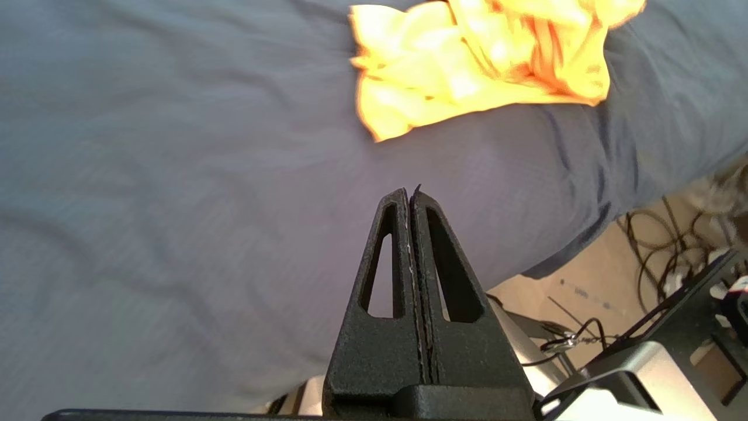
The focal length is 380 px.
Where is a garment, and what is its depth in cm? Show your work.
Pixel: (480, 59)
Opposite edges: (358, 74), (604, 59)
Size in pixels = √((604 - 358)² + (74 - 59)²) = 246 px
Actual size ≈ 25.5 cm
Depth = focal length · actual size / size in pixels = 380 · 25.5 / 246 = 39.4 cm
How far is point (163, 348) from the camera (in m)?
0.27
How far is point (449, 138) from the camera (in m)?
0.38
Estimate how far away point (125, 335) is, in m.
0.26
